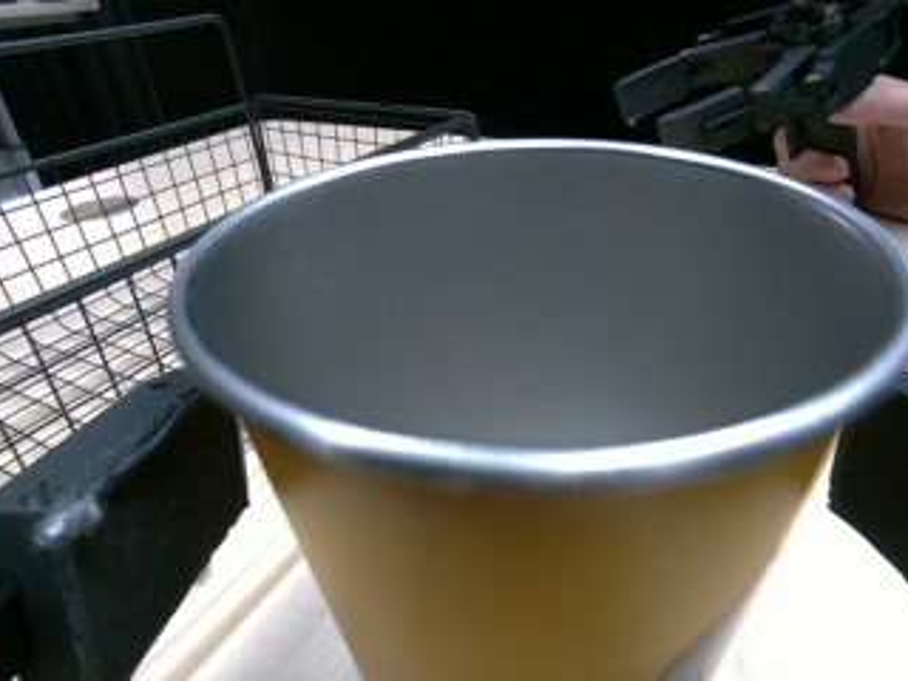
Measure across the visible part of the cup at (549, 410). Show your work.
Real size ≈ 4.4 cm
Opposite edges: (231, 410), (861, 410)
Size in the image = 861 - 231 = 630 px
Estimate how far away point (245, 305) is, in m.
0.082
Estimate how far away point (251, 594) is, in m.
0.164
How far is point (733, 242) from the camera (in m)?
0.100
